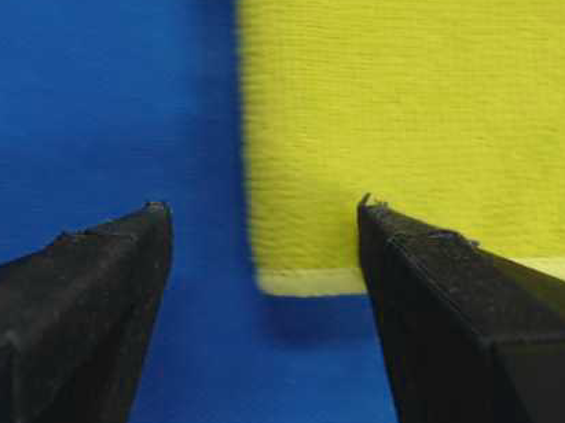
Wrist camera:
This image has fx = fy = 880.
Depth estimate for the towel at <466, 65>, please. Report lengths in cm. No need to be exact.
16 cm.
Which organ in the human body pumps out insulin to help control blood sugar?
The pancreas makes insulin.
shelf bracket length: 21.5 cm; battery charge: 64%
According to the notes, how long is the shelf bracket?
21.5 cm
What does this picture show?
Two dark gripper fingers reach in over a yellow, towel-like cloth with a pale hem, lying on a blue surface.
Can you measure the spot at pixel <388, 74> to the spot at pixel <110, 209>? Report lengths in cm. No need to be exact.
6 cm.
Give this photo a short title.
Yellow cloth on blue
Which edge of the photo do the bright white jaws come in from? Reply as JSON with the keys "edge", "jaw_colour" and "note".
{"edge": "bottom", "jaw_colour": "black", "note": "The jaws are black, not white."}
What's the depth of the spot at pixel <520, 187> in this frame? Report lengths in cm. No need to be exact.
17 cm.
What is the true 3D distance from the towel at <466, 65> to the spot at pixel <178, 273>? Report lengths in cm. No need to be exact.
7 cm.
